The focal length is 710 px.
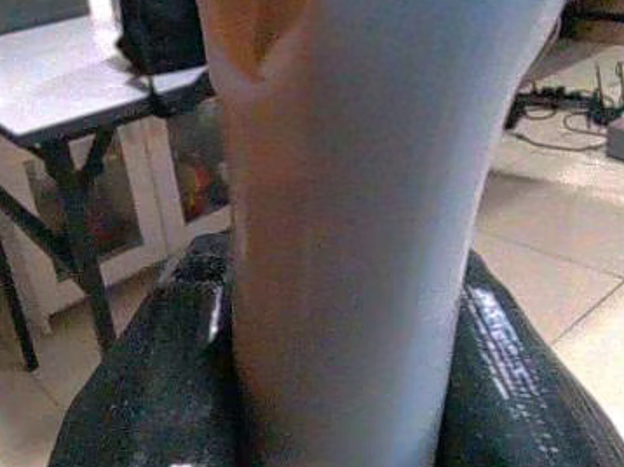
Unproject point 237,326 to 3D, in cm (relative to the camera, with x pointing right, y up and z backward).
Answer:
(-0.7, -0.8, -6.5)

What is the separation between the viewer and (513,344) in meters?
0.069

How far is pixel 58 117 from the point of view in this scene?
2.468ft

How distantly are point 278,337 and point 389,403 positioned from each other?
1.1 cm

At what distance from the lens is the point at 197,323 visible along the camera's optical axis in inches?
2.66

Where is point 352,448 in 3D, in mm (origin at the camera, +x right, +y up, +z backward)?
(3, -19, -63)

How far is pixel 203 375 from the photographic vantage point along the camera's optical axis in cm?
6.3

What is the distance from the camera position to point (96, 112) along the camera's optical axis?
2.515 ft

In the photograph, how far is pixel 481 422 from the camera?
6.3 cm

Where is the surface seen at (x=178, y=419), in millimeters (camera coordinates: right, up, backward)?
(-11, -15, -60)

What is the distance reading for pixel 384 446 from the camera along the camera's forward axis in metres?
0.063

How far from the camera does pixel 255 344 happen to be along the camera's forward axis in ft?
0.206

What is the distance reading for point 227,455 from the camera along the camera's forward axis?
0.197 ft
